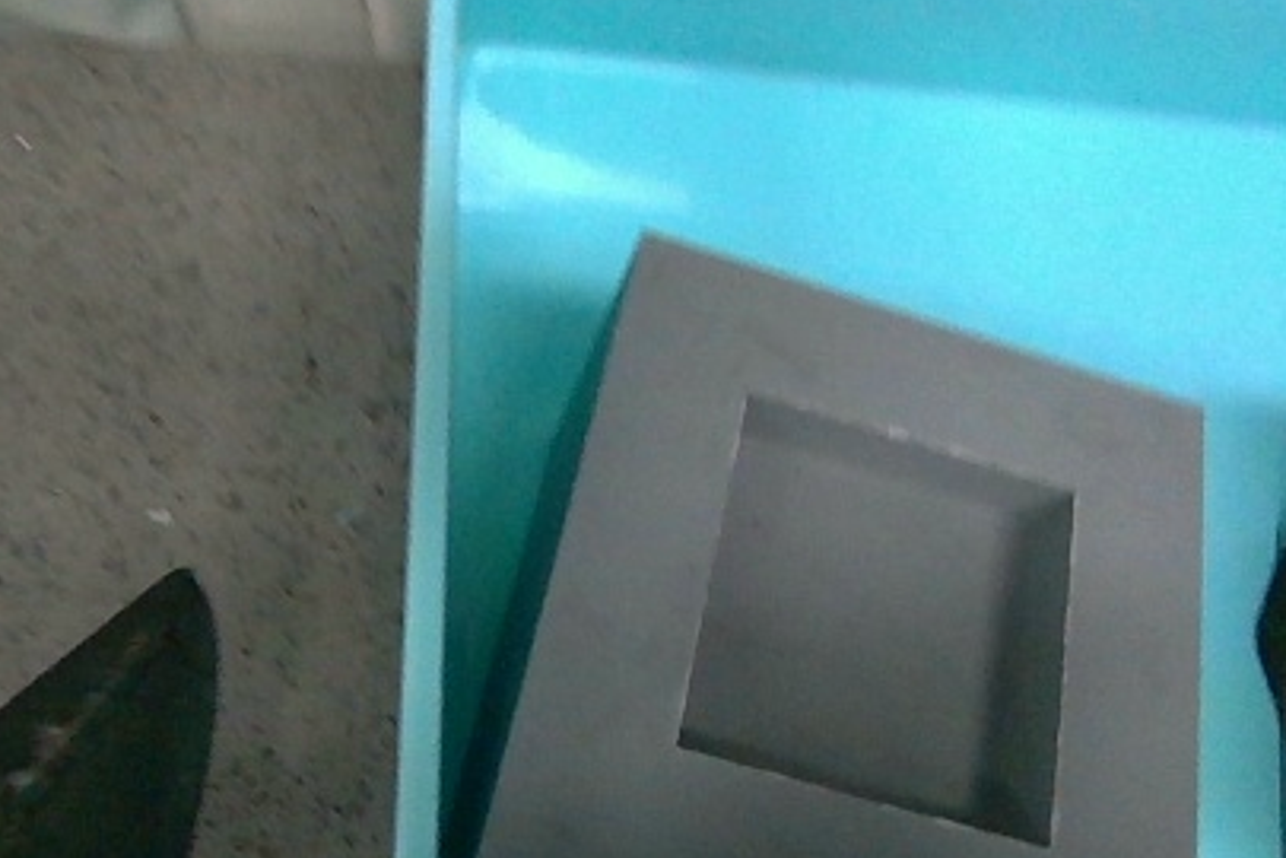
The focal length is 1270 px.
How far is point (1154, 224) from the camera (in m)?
0.314
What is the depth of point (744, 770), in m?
0.154
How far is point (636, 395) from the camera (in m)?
0.173
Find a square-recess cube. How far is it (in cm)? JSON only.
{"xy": [849, 719], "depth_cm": 16.4}
